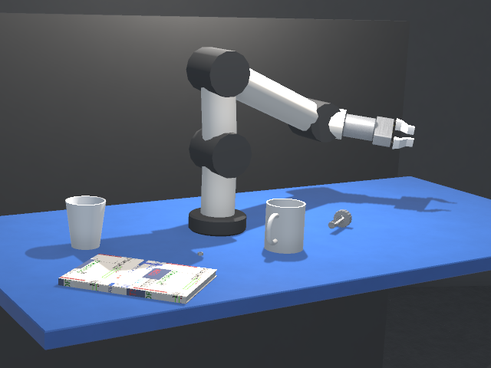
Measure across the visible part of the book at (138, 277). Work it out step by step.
True span ≈ 23.6 cm
Edges: (73, 269), (204, 287)
Apparent span = sqrt((204 - 73)^2 + (287 - 269)^2) = 132 px
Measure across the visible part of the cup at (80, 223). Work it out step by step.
True span ≈ 6.4 cm
Edges: (68, 223), (102, 223)
Apparent span = 102 - 68 = 34 px
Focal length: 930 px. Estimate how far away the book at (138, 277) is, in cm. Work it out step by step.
Distance = focal length * true span / apparent span = 930 * 23.6 / 132 = 166.3 cm
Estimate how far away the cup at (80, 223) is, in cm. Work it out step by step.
Distance = focal length * true span / apparent span = 930 * 6.4 / 34 = 175.1 cm
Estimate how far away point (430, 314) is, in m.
4.239
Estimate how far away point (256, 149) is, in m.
2.395
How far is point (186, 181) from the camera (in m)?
2.302
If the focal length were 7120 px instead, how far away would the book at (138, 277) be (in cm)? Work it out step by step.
Distance = focal length * true span / apparent span = 7120 * 23.6 / 132 = 1273.0 cm
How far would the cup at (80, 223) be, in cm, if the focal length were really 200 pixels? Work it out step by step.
Distance = focal length * true span / apparent span = 200 * 6.4 / 34 = 37.6 cm
